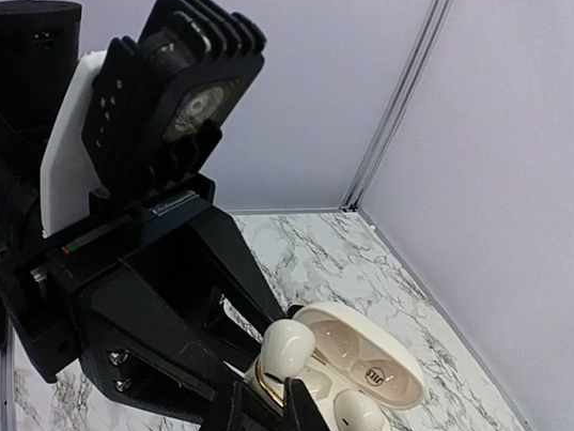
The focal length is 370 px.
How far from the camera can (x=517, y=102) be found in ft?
1.809

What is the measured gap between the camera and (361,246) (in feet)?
2.488

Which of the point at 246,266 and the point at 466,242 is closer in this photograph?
the point at 246,266

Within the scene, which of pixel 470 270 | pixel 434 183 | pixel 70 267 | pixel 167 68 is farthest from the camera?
pixel 434 183

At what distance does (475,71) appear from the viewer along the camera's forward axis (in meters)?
0.622

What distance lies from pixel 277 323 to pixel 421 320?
0.606 m

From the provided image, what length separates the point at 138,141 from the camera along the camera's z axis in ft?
0.260

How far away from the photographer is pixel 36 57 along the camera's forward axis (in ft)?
0.384

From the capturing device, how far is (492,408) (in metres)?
0.504

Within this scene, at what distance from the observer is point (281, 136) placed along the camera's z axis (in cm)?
72.3

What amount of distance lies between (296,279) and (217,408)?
1.785 feet

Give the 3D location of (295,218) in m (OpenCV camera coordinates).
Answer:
(0.018, 0.007, 0.761)

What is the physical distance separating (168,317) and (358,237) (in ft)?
2.306

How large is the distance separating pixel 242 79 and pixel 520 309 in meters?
0.664

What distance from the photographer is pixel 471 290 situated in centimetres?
64.6

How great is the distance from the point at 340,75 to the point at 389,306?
0.450 meters

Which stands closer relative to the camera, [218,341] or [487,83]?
[218,341]

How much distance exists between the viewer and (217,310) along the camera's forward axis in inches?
6.21

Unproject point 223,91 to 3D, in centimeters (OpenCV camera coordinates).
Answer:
(-1.6, -3.1, 8.9)

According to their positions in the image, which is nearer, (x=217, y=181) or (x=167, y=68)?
(x=167, y=68)

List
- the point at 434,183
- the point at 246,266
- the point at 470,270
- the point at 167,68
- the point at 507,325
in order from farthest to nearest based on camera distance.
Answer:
the point at 434,183
the point at 470,270
the point at 507,325
the point at 246,266
the point at 167,68

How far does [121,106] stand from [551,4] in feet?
2.367

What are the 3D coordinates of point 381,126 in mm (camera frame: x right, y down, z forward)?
(222, -206, 830)
